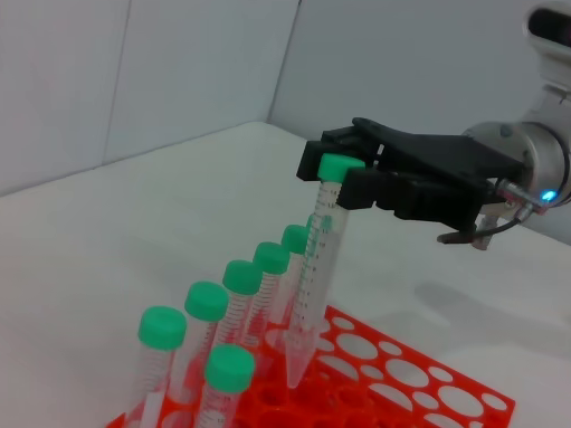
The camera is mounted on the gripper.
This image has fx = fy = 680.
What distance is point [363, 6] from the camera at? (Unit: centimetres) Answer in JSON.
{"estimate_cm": 93.7}
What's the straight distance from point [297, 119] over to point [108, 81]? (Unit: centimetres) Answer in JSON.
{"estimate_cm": 40.9}
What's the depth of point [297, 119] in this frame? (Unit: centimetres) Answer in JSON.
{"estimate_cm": 101.4}
